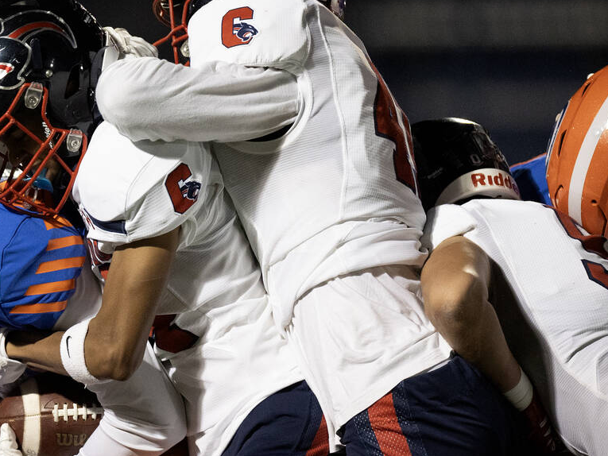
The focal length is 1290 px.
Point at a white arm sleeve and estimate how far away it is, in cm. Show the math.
Position in the image: (196, 101)
Opposite edges: (95, 95), (300, 103)
Span in the image = √((300 − 95)² + (103 − 95)²) = 205 px
Physical span ≈ 24.9 cm
Distance = focal length × physical span / span in the image = 1290 × 24.9 / 205 = 156.7 cm
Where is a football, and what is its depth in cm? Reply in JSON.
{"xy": [48, 417], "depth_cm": 188.4}
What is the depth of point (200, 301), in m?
1.68
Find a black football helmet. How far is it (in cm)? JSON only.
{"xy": [23, 90], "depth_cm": 183.7}
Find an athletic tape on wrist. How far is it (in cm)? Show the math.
Position in the image: (76, 353)
Opposite edges: (71, 326), (82, 383)
Span in the image = √((82 − 71)² + (383 − 326)²) = 58 px
Physical span ≈ 7.5 cm
Distance = focal length × physical span / span in the image = 1290 × 7.5 / 58 = 166.8 cm
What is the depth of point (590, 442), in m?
1.53
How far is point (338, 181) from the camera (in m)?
1.60
